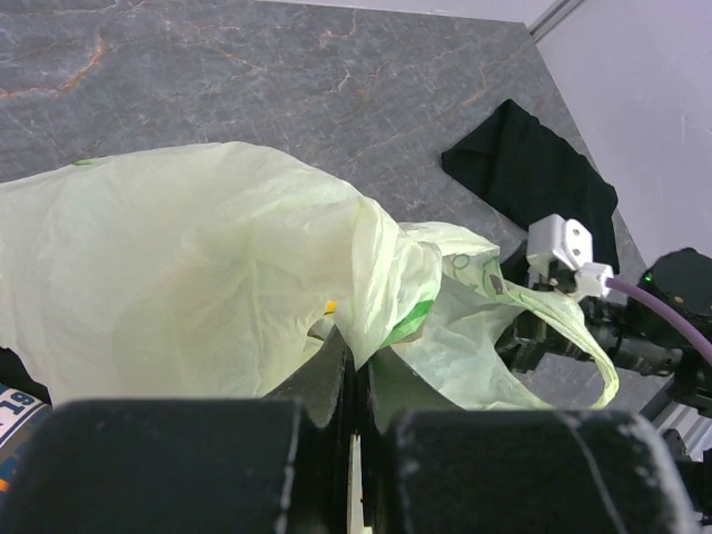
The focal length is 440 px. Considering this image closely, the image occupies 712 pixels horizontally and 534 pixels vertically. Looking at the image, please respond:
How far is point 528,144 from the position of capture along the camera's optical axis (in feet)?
2.195

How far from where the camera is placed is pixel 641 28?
0.734 metres

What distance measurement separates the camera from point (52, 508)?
0.029 m

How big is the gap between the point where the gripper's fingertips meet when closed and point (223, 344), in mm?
65

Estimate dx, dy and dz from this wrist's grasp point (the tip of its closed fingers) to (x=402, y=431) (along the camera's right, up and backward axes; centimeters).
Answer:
(0.5, 0.5, 11.3)

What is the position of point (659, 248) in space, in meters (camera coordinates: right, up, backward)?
(0.542, 0.037, -0.789)

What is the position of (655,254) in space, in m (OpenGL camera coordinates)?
(0.540, 0.027, -0.794)

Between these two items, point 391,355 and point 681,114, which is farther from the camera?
point 681,114

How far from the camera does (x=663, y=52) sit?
717 mm

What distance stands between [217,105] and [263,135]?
5.5 centimetres

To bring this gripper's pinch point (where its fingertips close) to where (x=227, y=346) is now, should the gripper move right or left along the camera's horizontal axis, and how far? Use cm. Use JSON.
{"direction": "left", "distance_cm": 5.4}

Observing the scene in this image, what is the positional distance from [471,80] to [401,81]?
151mm

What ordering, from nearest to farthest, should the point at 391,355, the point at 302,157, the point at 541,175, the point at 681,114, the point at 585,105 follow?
1. the point at 391,355
2. the point at 302,157
3. the point at 541,175
4. the point at 681,114
5. the point at 585,105

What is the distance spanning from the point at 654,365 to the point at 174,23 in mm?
570

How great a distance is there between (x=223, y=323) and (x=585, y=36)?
0.907 meters

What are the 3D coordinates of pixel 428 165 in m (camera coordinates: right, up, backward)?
(0.089, 0.140, -0.588)

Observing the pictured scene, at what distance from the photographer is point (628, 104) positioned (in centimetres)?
77.5

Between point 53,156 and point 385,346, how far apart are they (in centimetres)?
38.8

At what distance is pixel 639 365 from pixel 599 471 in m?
0.398

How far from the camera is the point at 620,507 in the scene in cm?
2.9

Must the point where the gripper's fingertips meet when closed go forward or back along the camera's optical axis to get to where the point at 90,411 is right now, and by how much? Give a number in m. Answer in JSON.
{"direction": "back", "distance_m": 0.116}

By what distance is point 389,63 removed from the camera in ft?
2.010

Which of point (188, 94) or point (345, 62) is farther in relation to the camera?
point (345, 62)

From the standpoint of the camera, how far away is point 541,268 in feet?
1.072

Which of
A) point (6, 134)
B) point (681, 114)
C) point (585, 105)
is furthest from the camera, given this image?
point (585, 105)

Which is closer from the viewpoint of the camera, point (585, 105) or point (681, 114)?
point (681, 114)

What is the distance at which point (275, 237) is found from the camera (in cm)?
16.1
